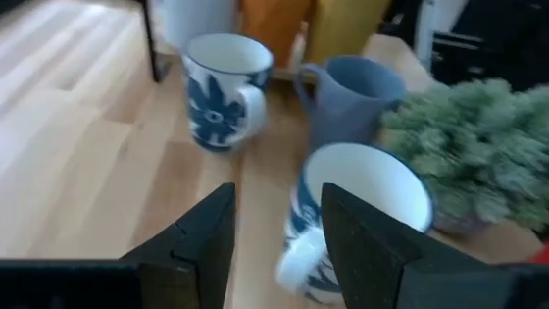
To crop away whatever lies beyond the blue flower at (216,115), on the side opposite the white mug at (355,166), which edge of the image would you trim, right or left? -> Left
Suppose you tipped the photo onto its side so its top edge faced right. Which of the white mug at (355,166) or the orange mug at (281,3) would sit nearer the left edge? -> The white mug
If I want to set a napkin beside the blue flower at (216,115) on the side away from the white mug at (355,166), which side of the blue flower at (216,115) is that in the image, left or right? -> Left
